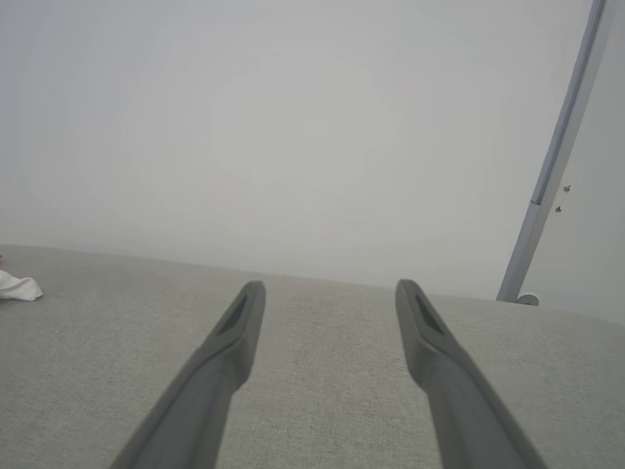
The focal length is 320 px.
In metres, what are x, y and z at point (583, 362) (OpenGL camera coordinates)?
(0.277, -0.131, -0.312)

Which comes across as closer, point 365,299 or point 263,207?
point 365,299

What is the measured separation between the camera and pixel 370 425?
0.786 feet

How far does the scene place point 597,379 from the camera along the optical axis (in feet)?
0.953

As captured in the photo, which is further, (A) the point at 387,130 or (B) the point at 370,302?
(A) the point at 387,130

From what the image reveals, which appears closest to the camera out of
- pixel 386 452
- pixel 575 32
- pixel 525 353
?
pixel 386 452

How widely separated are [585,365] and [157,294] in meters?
0.482

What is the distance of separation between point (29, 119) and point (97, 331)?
484 millimetres

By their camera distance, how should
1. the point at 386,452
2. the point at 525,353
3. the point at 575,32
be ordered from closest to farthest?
the point at 386,452 < the point at 525,353 < the point at 575,32

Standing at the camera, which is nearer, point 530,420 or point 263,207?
point 530,420

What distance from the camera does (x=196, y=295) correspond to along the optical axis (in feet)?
1.325

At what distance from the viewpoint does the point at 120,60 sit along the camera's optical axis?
1.706 feet

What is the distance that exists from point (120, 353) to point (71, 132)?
0.469 m

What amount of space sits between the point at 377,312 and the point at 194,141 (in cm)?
41.5

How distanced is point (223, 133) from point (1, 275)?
0.351 metres

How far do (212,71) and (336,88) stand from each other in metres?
0.198

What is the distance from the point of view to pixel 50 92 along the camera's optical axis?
21.69 inches

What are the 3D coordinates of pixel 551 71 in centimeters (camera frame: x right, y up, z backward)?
(35.3, 24.1, -45.2)

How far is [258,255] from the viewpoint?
62.2 centimetres

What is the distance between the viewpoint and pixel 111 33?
507 millimetres

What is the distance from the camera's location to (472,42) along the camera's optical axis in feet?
1.482

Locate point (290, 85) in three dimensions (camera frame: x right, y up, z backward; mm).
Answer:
(-35, 235, -503)

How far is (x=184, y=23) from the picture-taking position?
490 mm
